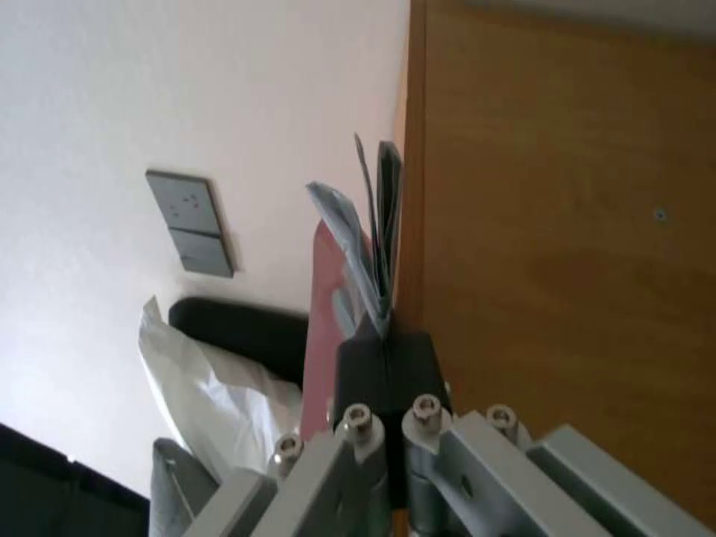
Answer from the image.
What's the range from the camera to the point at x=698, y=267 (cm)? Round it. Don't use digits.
Twenty centimetres
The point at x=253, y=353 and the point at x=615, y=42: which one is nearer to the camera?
The point at x=615, y=42
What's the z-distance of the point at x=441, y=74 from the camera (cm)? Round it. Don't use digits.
Twenty-six centimetres
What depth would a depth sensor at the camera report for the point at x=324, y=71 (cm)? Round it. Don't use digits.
Thirty-six centimetres
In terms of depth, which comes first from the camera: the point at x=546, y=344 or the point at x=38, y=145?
The point at x=546, y=344
